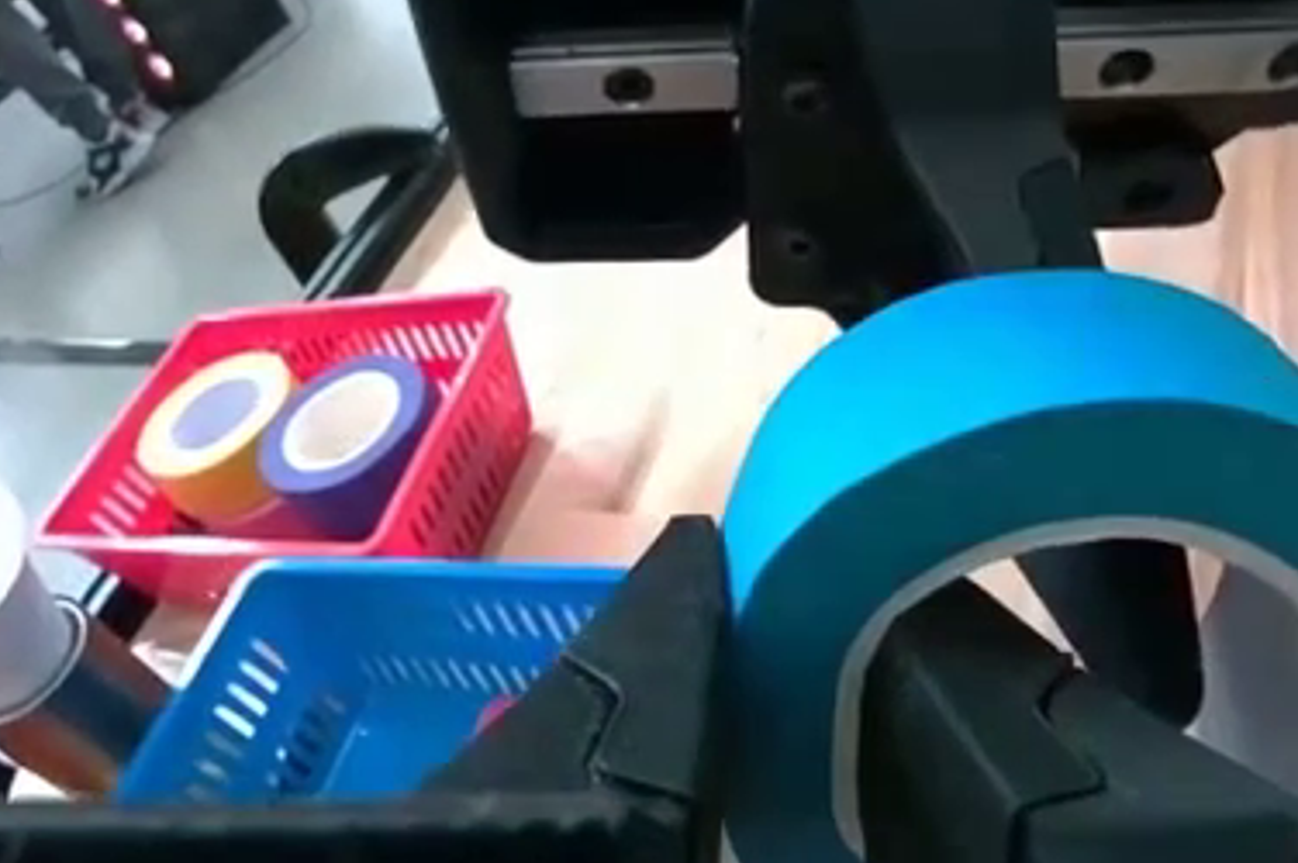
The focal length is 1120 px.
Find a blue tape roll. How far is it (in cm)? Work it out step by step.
Pixel: (343, 440)
Endpoints: (300, 515), (386, 358)
Span in pixels = √((386 - 300)² + (515 - 358)²) = 179 px
True span ≈ 6.1 cm
Distance = focal length · true span / span in pixels = 1120 · 6.1 / 179 = 38.2 cm
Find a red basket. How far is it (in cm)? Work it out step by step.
Pixel: (360, 326)
Endpoints: (67, 489), (524, 399)
Span in pixels = √((524 - 67)² + (489 - 399)²) = 466 px
True span ≈ 16.6 cm
Distance = focal length · true span / span in pixels = 1120 · 16.6 / 466 = 39.9 cm
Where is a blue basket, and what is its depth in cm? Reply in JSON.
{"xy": [367, 650], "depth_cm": 33.4}
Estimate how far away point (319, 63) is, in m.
3.190
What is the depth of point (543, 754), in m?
0.063
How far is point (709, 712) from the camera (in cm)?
7.3
